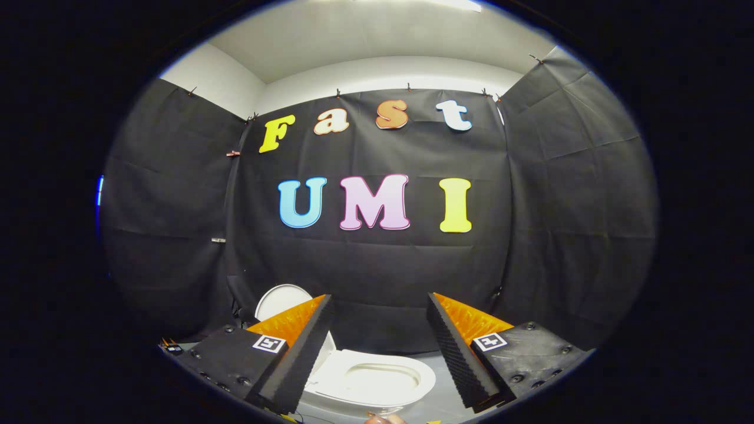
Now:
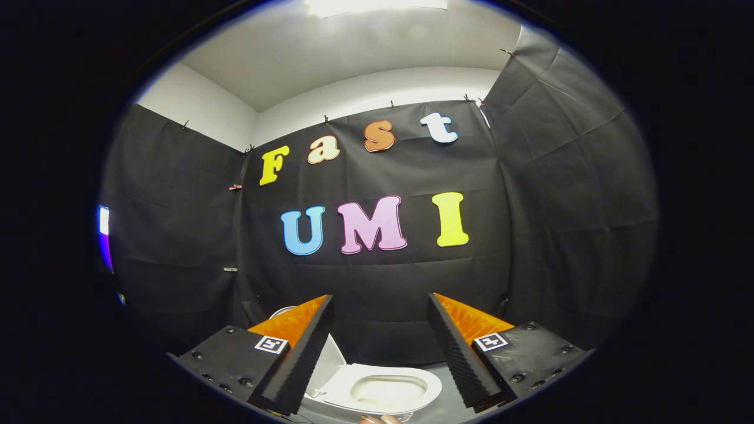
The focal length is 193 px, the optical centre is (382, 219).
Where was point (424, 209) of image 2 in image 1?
[430, 192]
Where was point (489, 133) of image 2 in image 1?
[502, 128]
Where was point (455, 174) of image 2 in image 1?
[464, 162]
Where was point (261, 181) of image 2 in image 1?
[261, 149]
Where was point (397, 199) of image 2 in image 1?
[404, 178]
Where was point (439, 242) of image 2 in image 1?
[442, 227]
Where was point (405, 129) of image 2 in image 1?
[420, 112]
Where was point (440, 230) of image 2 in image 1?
[444, 215]
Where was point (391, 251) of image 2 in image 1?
[392, 231]
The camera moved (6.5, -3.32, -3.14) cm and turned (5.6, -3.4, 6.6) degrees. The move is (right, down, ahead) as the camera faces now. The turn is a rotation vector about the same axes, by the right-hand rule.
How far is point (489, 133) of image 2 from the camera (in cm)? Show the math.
In image 1: (502, 128)
Lens distortion: too large to triangulate
Depth ~ 91.7 cm
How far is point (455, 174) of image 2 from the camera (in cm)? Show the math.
In image 1: (464, 162)
Lens distortion: too large to triangulate
Depth ~ 90.7 cm
